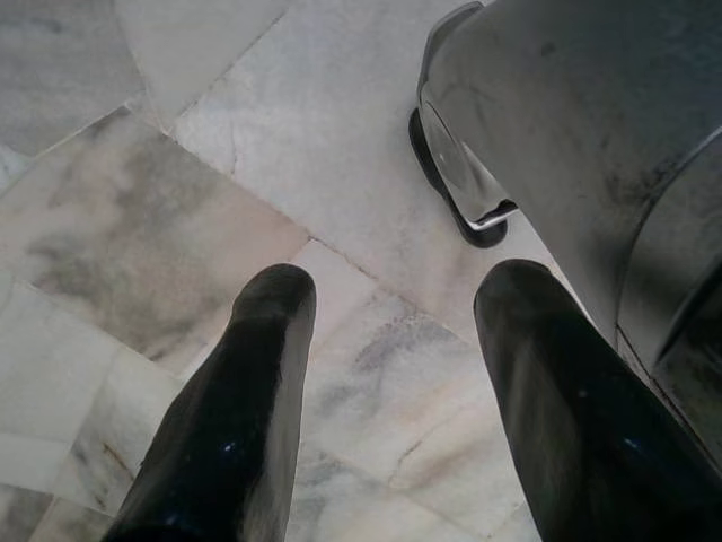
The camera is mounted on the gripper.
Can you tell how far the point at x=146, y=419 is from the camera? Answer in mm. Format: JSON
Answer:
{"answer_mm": 675}
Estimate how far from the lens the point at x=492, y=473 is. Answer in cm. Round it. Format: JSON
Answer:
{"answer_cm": 67}
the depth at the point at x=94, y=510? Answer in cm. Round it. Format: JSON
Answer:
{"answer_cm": 74}
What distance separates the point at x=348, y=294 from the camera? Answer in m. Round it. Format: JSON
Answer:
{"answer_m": 0.60}
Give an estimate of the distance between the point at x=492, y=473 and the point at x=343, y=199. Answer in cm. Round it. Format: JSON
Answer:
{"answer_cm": 45}
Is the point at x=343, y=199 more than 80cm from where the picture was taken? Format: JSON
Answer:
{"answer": false}
